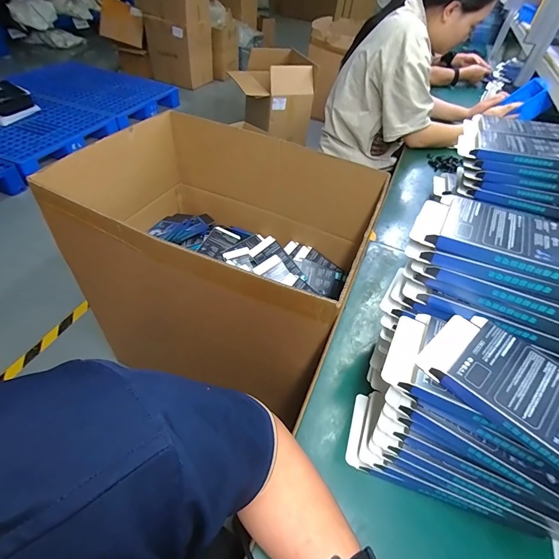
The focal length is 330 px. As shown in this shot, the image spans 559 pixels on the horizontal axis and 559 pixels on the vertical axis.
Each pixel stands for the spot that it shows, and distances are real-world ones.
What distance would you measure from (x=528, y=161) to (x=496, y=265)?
1.066 feet

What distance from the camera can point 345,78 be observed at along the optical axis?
1.045 metres

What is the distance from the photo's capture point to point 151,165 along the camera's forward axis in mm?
992

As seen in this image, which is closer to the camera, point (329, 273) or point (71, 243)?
point (71, 243)

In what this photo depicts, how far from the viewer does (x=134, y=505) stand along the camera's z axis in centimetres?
12.9

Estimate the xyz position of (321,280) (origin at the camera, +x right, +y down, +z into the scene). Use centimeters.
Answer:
(13.3, 0.5, 102.7)

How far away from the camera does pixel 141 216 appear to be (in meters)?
1.055

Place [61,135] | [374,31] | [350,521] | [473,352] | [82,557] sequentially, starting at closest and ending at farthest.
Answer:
[82,557], [473,352], [350,521], [374,31], [61,135]

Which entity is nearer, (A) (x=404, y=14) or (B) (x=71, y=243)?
(B) (x=71, y=243)

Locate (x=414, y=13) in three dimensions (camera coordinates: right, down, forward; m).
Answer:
(0.375, -0.739, 0.904)

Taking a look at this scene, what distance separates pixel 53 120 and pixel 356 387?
2543 mm

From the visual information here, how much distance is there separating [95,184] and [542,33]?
1.495 metres

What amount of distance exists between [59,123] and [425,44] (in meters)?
2.191

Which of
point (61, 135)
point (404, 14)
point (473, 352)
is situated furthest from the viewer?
point (61, 135)

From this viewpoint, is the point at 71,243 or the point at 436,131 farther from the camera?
the point at 436,131

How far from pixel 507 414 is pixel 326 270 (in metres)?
0.791

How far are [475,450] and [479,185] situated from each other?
1.496 ft

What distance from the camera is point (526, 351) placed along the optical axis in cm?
32.0

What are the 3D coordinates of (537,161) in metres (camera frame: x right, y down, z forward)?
(0.416, -0.191, 0.525)

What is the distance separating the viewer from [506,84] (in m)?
1.220

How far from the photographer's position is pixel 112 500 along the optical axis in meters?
0.124

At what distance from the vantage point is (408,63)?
89.0cm

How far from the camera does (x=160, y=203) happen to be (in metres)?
1.113
